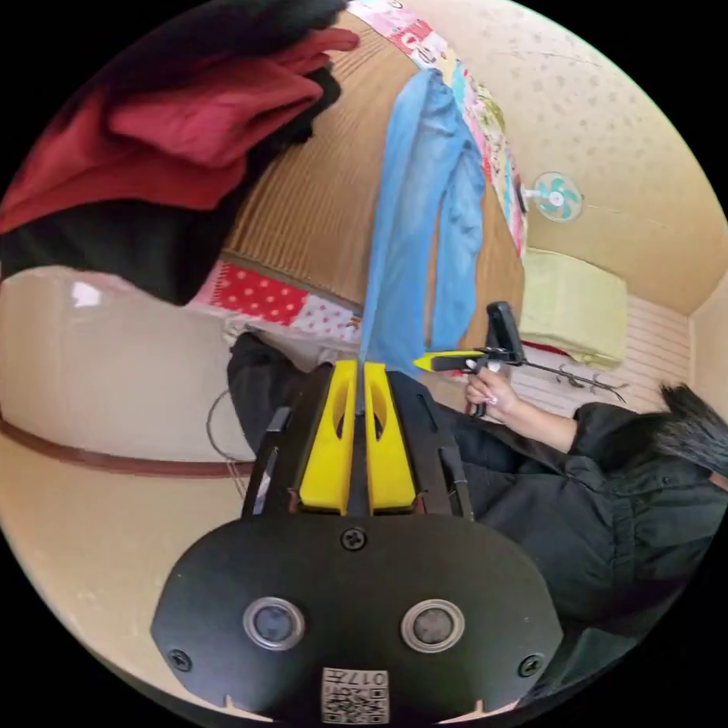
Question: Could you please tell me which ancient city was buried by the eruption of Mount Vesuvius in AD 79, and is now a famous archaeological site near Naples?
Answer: The city was Pompeii.

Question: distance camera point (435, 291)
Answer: 47.0 centimetres.

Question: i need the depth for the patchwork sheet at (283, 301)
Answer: 26.5 centimetres.

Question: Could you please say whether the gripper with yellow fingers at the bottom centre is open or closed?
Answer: The gripper is closed, or very nearly so, with its yellow fingertips close together.

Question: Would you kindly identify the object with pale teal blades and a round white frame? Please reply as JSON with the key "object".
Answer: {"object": "fan"}

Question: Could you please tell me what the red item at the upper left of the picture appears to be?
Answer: It appears to be a piece of red cloth or clothing, bunched up with some black fabric.

